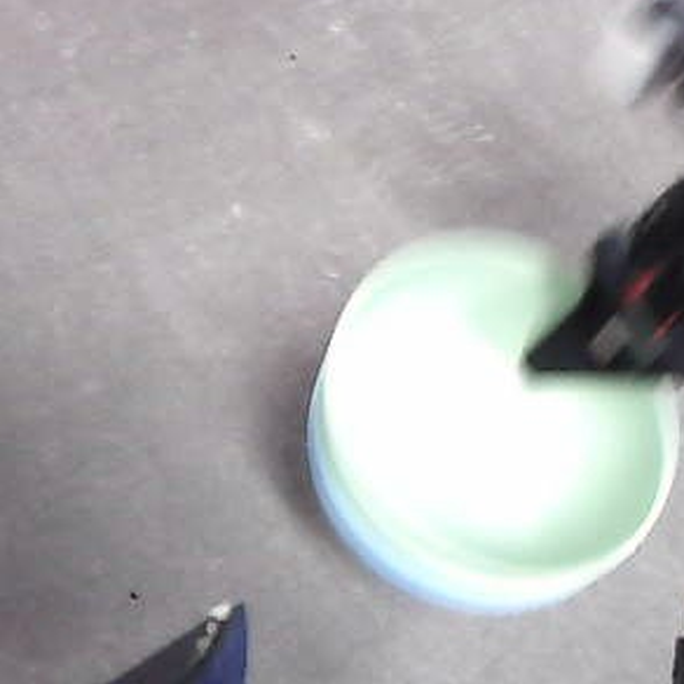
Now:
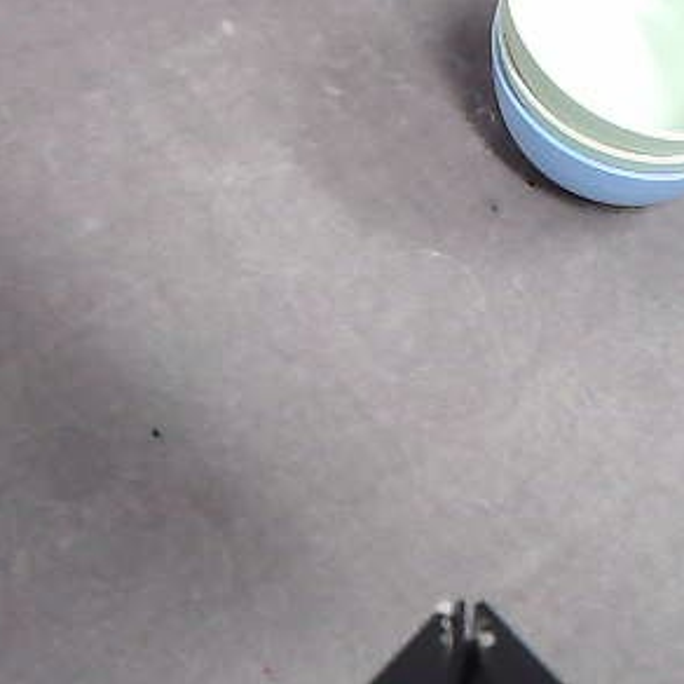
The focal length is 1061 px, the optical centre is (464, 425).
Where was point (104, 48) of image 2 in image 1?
[118, 222]
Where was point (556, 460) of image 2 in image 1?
[526, 641]
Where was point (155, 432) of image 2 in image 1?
[133, 594]
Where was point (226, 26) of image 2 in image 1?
[235, 209]
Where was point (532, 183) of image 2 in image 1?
hidden
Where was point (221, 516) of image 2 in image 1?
hidden
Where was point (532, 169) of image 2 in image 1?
hidden
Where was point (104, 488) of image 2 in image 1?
[77, 649]
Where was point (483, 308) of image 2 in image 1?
hidden
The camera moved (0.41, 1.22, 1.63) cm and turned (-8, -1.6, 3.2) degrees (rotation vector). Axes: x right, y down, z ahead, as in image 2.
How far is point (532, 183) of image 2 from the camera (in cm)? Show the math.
In image 1: hidden, so can't triangulate
Depth by eye ≈ 52.9 cm
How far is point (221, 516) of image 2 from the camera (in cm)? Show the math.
In image 1: hidden, so can't triangulate
Depth by eye ≈ 43.7 cm
